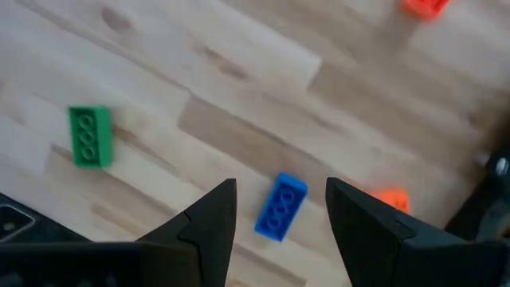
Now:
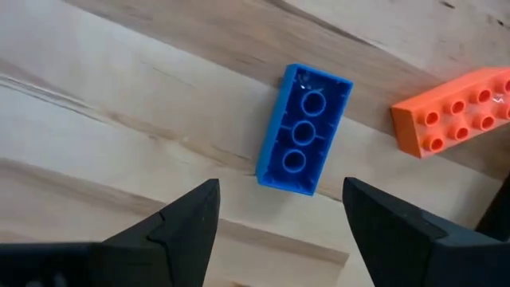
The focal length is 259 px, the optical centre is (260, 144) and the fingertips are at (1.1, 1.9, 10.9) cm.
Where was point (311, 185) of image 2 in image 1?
[281, 236]
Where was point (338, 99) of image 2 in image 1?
[300, 197]
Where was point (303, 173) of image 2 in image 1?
[278, 229]
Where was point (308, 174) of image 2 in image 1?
[281, 230]
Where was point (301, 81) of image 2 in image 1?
[283, 186]
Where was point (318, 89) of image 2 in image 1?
[290, 191]
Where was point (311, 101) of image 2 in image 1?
[286, 196]
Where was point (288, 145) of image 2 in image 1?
[271, 214]
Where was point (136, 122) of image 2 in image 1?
[201, 186]
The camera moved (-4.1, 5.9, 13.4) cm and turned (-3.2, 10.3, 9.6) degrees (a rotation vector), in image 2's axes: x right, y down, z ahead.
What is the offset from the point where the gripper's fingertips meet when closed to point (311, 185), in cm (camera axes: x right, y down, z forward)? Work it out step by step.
Match in image 1: (281, 236)
Lens distortion: small
Corrected for the turn = (281, 236) rotated by (3.2, -10.3, -9.6) degrees = (248, 219)
Parallax in x = 248 − 311 = -63 px
Pixels from centre = 248 − 260 = -12 px
Depth = (focal length × move right − pixels from centre × move ahead) ÷ parallax = (259 × (-4.1) − (-12) × 13.4) ÷ (-63) = (-1061.9 − (-160.8)) ÷ (-63) = -901.1 ÷ (-63) = 14.3 cm
Right of the camera = (x − centre x) × depth ÷ focal length = (311 − 260) × 14.3 ÷ 259 = 2.8 cm
Down from the camera = (y − centre y) × depth ÷ focal length = (185 − 144) × 14.3 ÷ 259 = 2.3 cm
Offset = (right, down, depth) − fingertips = (2.8, 2.3, 14.3) − (1.1, 1.9, 10.9) = (1.7, 0.4, 3.4) cm
Between the fingers? no
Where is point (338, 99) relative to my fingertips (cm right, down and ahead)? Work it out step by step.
Match in image 1: (300, 197)
Lens distortion: small
Corrected for the turn = (300, 197) rotated by (3.2, -10.3, -9.6) degrees = (260, 178)
Parallax in y = 178 − 99 = 79 px
Pixels from centre = 178 − 144 = 34 px
Depth = (focal length × move down − pixels from centre × move ahead) ÷ parallax = (259 × 5.9 − 34 × 13.4) ÷ 79 = (1528.1 − 455.6) ÷ 79 = 1072.5 ÷ 79 = 13.6 cm
Right of the camera = (x − centre x) × depth ÷ focal length = (338 − 260) × 13.6 ÷ 259 = 4.1 cm
Down from the camera = (y − centre y) × depth ÷ focal length = (99 − 144) × 13.6 ÷ 259 = -2.4 cm
Offset = (right, down, depth) − fingertips = (4.1, -2.4, 13.6) − (1.1, 1.9, 10.9) = (3.0, -4.3, 2.7) cm
Between the fingers? no
